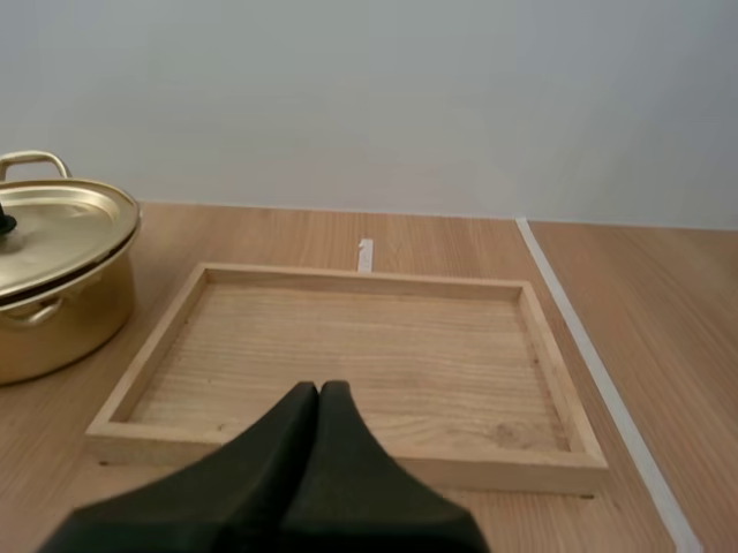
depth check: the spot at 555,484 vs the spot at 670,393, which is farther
spot at 670,393
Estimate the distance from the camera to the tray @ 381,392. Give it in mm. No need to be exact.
271
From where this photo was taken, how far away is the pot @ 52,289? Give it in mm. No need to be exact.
243
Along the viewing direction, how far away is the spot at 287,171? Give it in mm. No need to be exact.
462
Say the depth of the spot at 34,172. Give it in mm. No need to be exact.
473
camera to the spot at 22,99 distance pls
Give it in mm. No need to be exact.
428
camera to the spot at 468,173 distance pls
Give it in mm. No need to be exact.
457
